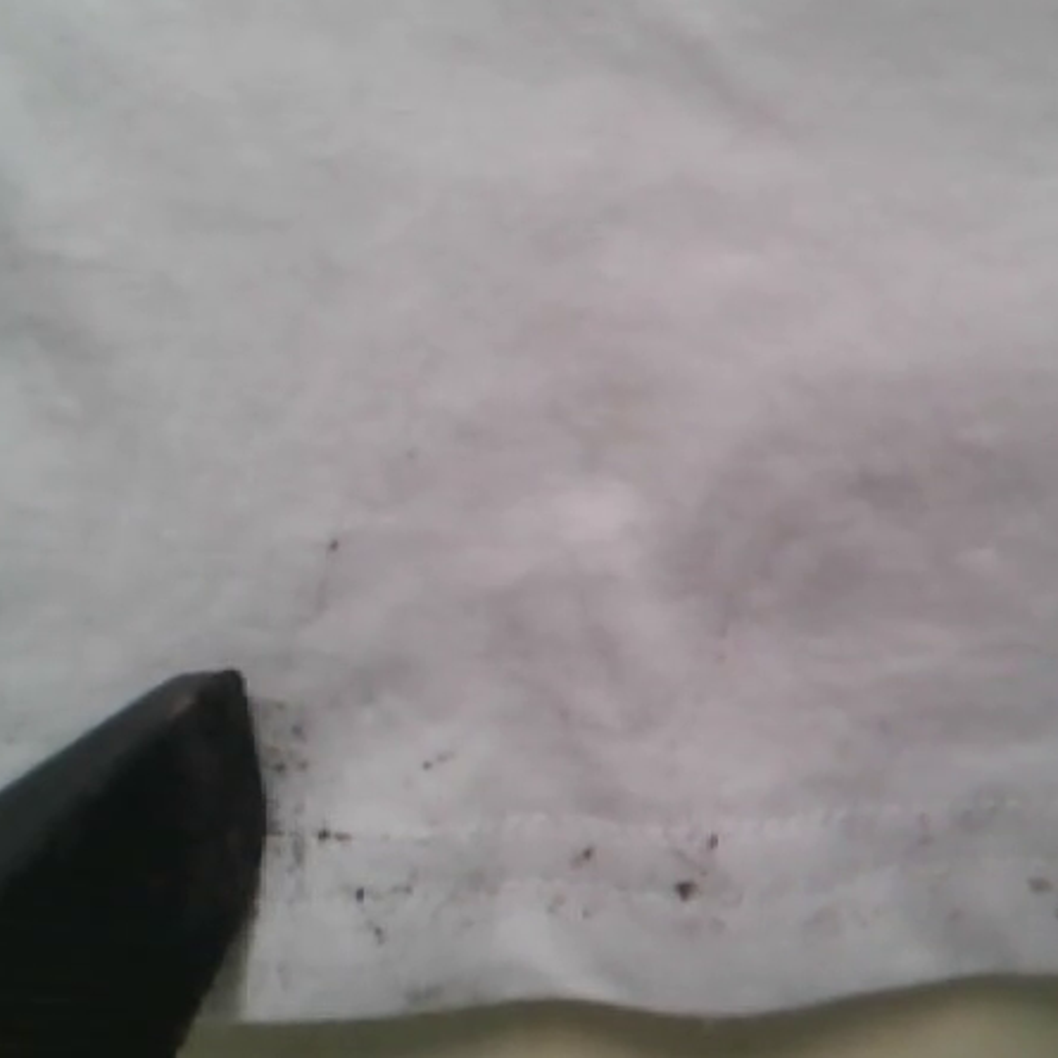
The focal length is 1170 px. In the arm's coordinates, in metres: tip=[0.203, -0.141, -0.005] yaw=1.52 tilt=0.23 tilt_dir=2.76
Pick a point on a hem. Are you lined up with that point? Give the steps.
Hem: pixel (681, 952)
Going straight down, the gripper lands at: (688, 732)
Error right in the picture ≈ -0.001 m
Error up in the picture ≈ -0.021 m
Picture right, in the arm's axes = (cos(yaw), sin(yaw)) = (cos(1.52), sin(1.52)) = (0.051, 0.999)
Picture up, in the arm's axes = (-sin(yaw), cos(yaw)) = (-0.999, 0.051)
Move = error right × picture right + error up × picture up = -0.001 × (0.051, 0.999) + (-0.021) × (-0.999, 0.051) = (0.021, -0.002) m
New position = tip + move = (0.203, -0.141) + (0.021, -0.002) = (0.224, -0.143) m
Length of the move = √(0.021² + (-0.002)²) = 0.021 m
Lined up (within 0.02 m)? 0.021 ≥ 0.02, so no
